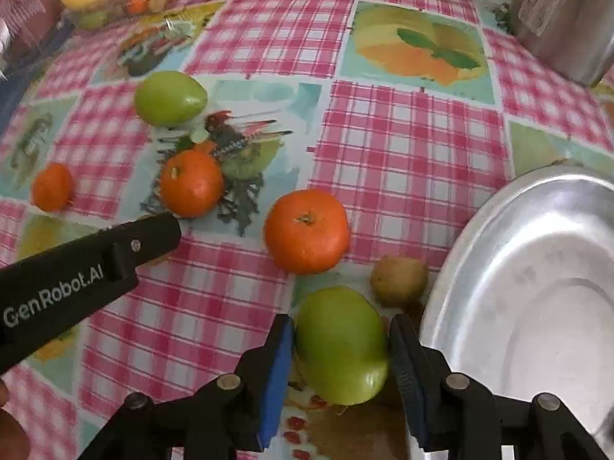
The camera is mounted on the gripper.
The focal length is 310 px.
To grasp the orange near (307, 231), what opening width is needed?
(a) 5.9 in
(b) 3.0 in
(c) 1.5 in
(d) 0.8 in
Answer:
c
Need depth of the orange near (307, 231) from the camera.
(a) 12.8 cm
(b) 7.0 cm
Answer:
a
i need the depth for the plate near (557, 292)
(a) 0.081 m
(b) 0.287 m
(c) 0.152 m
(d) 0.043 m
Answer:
c
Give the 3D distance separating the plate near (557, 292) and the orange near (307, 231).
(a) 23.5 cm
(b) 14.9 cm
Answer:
b
